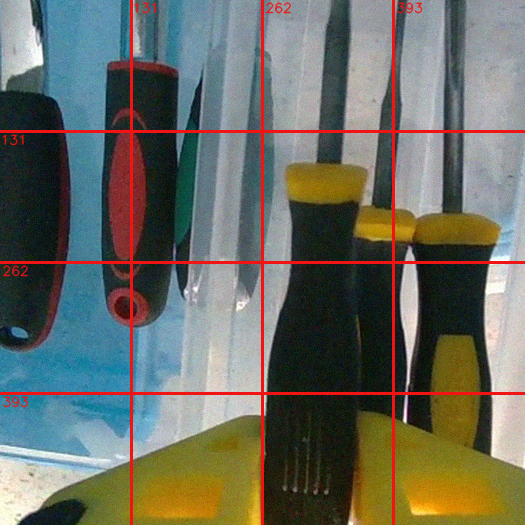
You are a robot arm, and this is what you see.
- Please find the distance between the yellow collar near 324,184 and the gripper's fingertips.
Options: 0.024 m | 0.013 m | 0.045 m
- 0.045 m
